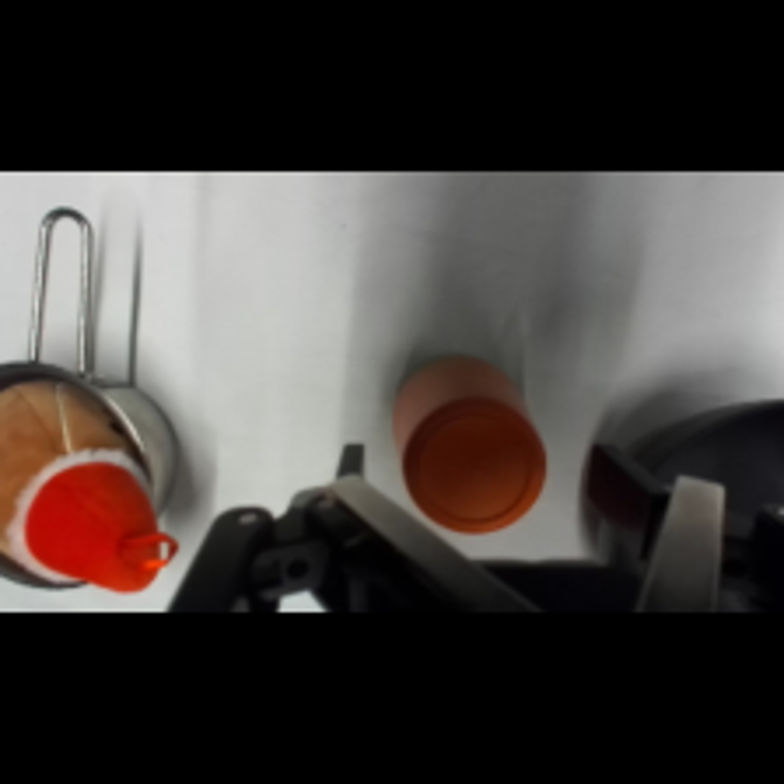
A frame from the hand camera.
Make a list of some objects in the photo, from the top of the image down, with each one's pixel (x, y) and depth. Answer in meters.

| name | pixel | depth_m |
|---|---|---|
| metal saucepan | [138, 418] | 0.243 |
| orange cup | [474, 460] | 0.173 |
| plush toy | [75, 495] | 0.195 |

